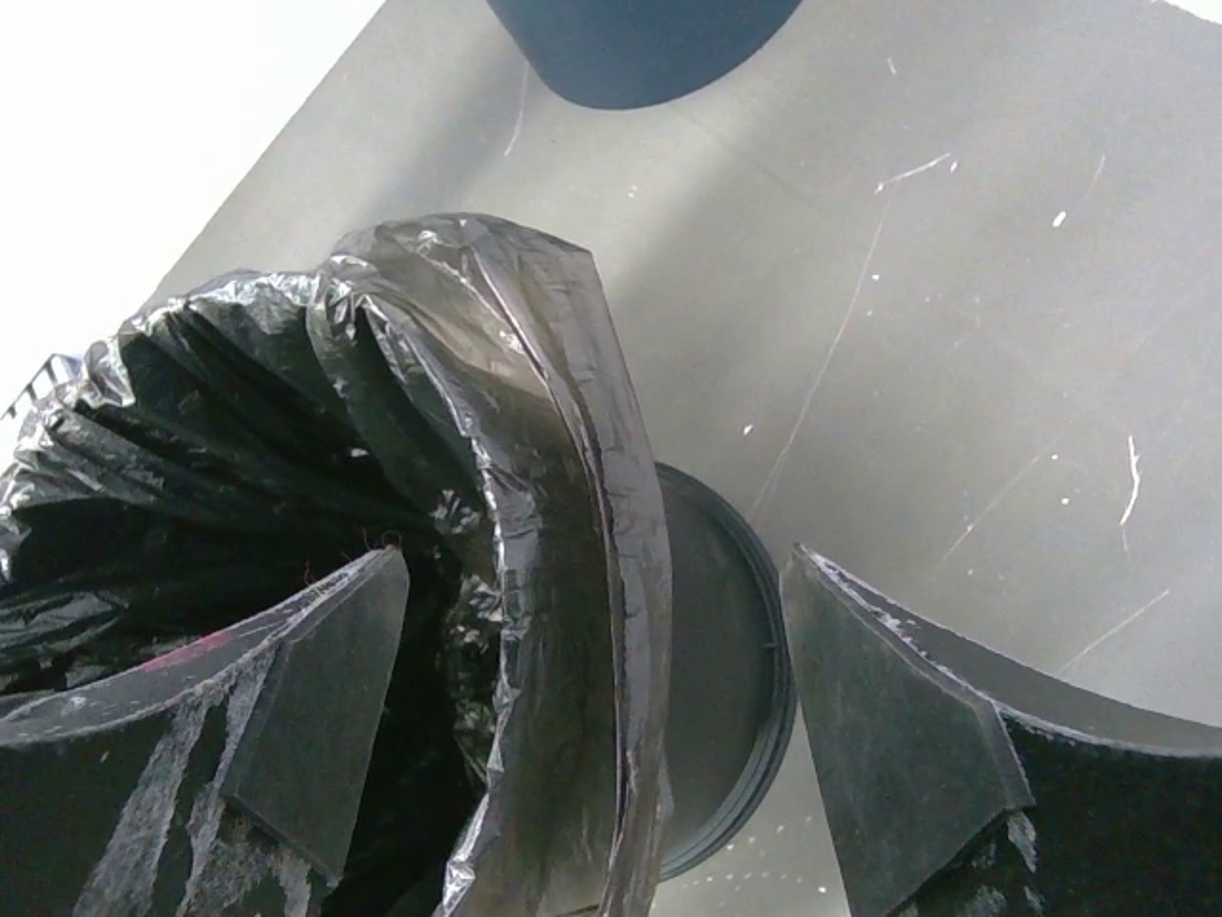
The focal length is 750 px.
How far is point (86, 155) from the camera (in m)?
0.623
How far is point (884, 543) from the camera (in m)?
0.372
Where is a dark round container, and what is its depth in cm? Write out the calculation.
Location: (732, 679)
Edges: (725, 500), (730, 836)
Span in the image = √((730 − 725)² + (836 − 500)²) = 336 px
True span ≈ 17.0 cm
Distance from the camera = focal length × true span / span in the image = 750 × 17.0 / 336 = 37.9 cm
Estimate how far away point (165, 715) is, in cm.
7.2
